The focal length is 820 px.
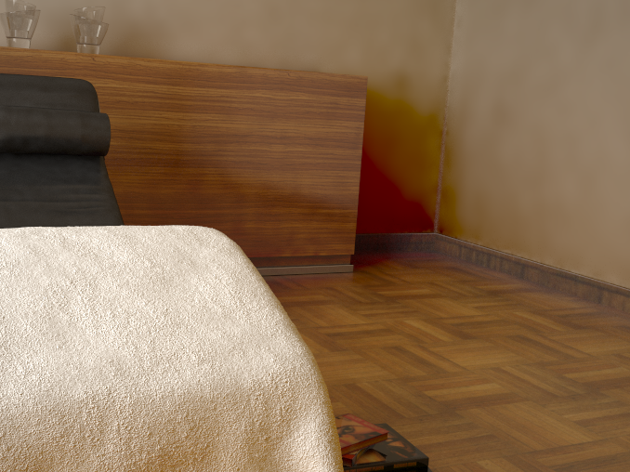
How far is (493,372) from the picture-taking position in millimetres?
2534

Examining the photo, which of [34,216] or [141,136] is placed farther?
[141,136]

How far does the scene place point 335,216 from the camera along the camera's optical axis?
12.1ft

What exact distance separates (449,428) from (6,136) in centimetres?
142

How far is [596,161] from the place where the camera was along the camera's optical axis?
3557 mm

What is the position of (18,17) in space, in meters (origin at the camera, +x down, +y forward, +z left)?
(-0.82, 2.99, 1.11)

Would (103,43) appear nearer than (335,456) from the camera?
No

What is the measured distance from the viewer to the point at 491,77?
13.5ft

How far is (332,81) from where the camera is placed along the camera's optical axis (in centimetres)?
357

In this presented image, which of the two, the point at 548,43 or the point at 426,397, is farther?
the point at 548,43

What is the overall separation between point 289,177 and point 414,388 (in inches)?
57.2

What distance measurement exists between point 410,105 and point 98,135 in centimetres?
229

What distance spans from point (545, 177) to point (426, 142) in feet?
2.58

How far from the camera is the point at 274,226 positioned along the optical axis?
3563mm

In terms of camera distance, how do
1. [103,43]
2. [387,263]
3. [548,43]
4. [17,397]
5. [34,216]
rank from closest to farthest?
[17,397] → [34,216] → [103,43] → [548,43] → [387,263]

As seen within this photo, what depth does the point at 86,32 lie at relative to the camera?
10.3 ft

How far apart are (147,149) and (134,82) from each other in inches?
10.6

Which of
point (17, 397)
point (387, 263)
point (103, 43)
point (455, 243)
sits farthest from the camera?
point (455, 243)

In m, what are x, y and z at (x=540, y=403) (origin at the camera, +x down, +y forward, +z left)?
(0.46, 2.30, -0.61)

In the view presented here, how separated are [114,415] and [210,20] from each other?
2.86 meters

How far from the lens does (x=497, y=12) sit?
406cm

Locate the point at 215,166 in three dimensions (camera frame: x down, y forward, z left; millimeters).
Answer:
(-288, 3381, 415)

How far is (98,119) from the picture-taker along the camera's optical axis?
2.38 metres
